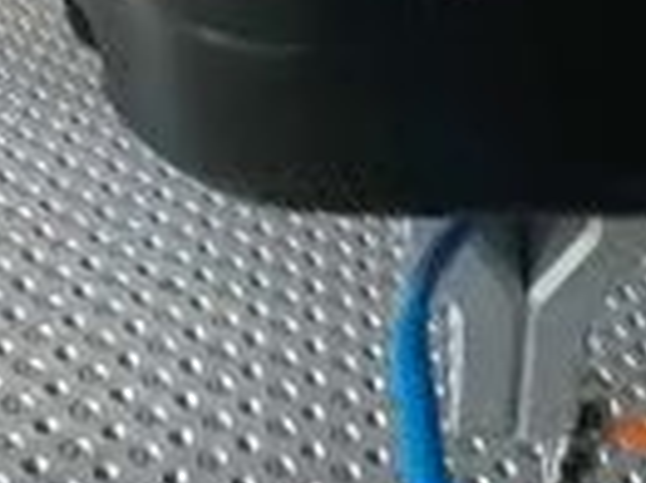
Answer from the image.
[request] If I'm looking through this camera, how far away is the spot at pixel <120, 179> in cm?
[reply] ~60.2cm
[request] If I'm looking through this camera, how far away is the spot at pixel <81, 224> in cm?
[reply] ~56.5cm
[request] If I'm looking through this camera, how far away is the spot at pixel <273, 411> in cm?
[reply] ~47.1cm
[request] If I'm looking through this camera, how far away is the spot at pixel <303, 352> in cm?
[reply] ~50.4cm
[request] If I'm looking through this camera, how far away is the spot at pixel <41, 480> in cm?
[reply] ~42.7cm
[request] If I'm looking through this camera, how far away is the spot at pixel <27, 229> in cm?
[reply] ~55.7cm
